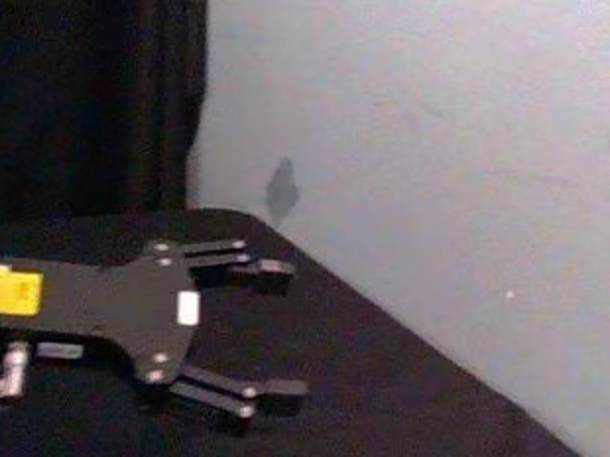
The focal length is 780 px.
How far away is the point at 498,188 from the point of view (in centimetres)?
56.7

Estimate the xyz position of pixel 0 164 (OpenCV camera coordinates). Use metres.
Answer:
(-0.360, -0.074, 0.934)

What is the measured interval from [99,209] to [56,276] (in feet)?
2.193

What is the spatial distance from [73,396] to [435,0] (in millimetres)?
396

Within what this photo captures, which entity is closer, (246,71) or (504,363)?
(504,363)

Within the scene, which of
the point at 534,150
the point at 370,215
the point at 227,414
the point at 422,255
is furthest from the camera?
the point at 370,215

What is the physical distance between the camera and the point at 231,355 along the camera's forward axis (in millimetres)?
591

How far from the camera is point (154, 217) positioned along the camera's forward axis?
2.773ft

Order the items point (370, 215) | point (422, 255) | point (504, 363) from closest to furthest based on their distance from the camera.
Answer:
point (504, 363) → point (422, 255) → point (370, 215)

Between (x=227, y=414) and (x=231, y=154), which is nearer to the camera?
(x=227, y=414)

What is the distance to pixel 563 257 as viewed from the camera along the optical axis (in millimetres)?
522

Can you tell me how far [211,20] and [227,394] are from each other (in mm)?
683

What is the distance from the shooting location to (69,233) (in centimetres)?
78.6

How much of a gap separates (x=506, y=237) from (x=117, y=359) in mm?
325

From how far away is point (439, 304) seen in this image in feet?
2.077

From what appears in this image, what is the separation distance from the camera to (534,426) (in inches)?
20.99

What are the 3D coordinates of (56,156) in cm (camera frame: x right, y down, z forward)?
(-30.2, -8.6, 95.9)

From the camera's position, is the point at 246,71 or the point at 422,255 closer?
the point at 422,255

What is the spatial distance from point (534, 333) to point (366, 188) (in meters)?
0.221

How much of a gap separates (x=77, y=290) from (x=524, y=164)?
329mm

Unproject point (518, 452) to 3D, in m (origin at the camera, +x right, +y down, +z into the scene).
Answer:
(0.142, 0.149, 0.502)

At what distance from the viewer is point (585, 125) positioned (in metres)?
0.499

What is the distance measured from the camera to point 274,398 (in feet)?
1.116
